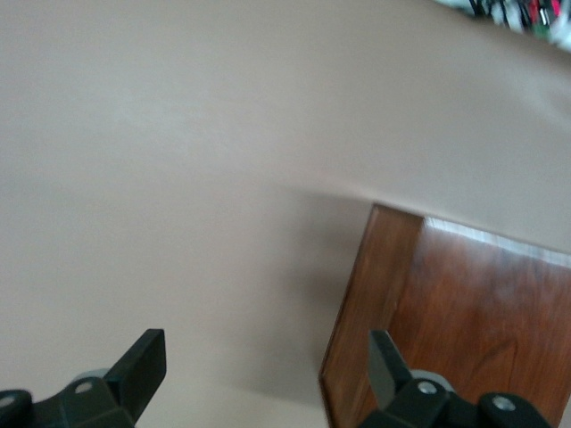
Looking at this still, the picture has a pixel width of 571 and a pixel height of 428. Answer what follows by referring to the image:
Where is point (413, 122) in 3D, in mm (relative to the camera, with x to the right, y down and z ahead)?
(218, -166, 601)

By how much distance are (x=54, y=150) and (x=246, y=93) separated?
1.113ft

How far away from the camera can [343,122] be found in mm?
596

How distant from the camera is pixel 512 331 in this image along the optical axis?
16.76 inches

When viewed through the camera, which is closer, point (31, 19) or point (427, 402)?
point (427, 402)

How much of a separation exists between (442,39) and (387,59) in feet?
0.331

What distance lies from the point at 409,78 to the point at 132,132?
48.3 centimetres

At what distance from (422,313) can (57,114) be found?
64.0cm

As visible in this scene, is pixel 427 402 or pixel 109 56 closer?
pixel 427 402

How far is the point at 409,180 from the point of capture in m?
0.612

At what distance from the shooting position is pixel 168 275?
2.016 ft

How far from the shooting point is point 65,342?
2.038 feet

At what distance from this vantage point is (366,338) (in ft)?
1.569

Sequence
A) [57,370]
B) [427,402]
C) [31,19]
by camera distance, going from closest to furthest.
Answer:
1. [427,402]
2. [31,19]
3. [57,370]

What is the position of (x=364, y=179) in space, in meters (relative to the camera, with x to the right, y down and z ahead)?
(0.134, -0.067, 0.609)

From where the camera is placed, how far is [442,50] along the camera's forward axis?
1.930ft

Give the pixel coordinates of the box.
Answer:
[464,312]

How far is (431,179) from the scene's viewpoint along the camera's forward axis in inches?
24.14
